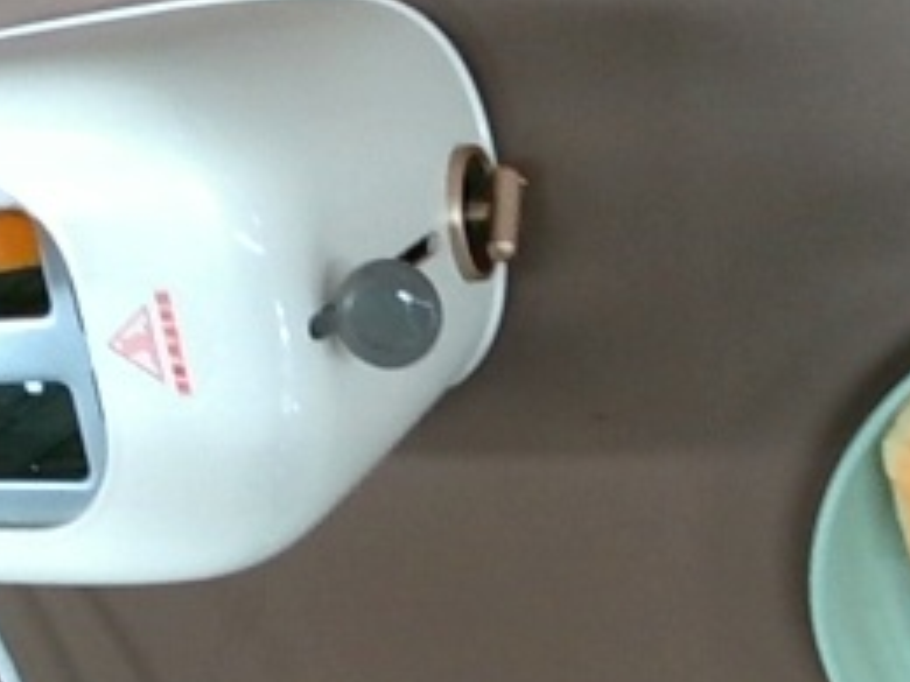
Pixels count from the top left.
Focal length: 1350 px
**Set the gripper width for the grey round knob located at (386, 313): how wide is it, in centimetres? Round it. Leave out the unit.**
2

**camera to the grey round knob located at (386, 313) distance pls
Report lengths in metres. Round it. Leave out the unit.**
0.29

